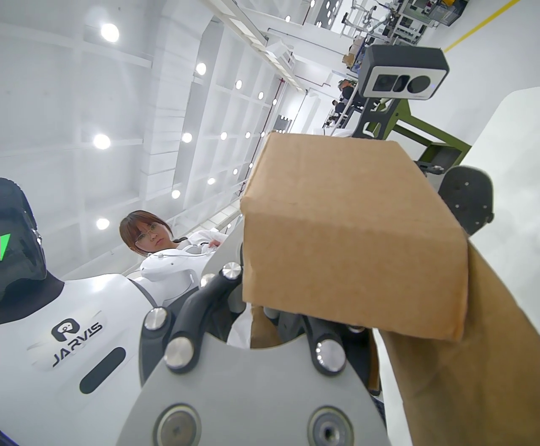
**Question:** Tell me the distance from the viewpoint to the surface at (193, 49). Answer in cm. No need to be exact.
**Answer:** approximately 350 centimetres

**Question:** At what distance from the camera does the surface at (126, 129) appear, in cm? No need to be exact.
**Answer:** approximately 342 centimetres

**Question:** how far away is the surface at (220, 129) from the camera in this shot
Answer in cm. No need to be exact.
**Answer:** approximately 497 centimetres

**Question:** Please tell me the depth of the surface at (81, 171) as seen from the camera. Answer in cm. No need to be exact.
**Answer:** approximately 309 centimetres

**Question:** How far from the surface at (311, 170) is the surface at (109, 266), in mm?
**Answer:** approximately 5109 millimetres

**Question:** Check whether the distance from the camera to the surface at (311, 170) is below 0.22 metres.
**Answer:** yes

